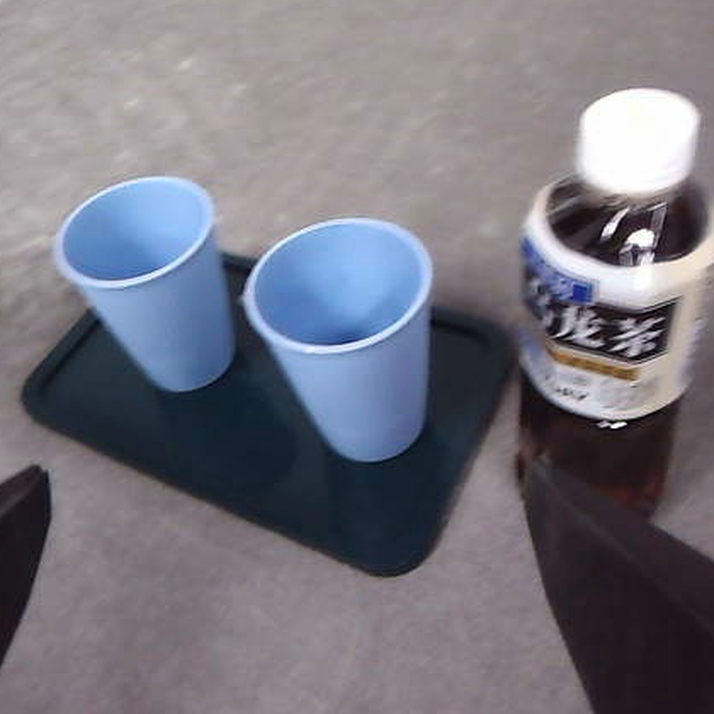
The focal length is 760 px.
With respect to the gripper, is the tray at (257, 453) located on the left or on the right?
left

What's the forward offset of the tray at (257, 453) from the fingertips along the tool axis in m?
0.25 meters

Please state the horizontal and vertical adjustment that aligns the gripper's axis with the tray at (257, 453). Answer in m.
0.02 meters left / 0.15 meters down

